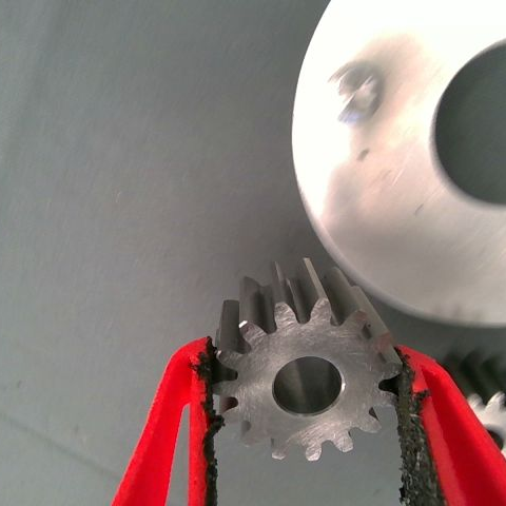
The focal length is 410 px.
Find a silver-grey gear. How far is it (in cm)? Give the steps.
Location: (305, 342)
Edges: (304, 453), (312, 267)
Span in pixels = sqrt((312 - 304)^2 + (453 - 267)^2) = 186 px
Real span ≈ 4.2 cm
Depth = focal length * real span / span in pixels = 410 * 4.2 / 186 = 9.3 cm
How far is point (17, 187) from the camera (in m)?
0.15
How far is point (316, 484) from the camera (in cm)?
18.8
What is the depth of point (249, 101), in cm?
13.6
